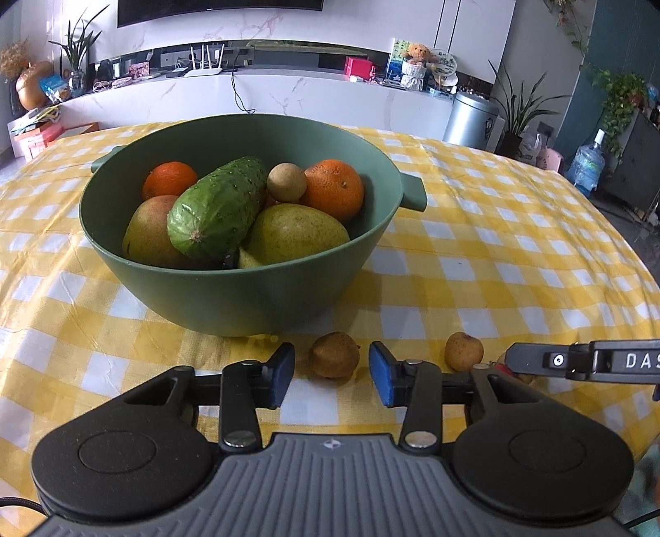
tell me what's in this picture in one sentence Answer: a black gripper reaches toward a small round brown fruit on a table, with a big green bowl of fruit and a cucumber just behind it.
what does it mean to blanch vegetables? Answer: boil briefly, then cool in ice water
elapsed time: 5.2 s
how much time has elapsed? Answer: 5.2 seconds have elapsed.
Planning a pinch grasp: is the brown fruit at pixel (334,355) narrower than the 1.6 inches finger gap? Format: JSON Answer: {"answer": true}
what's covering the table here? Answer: it's covered with a yellow and white checked tablecloth.
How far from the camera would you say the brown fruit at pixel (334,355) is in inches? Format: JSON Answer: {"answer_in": 6.2}
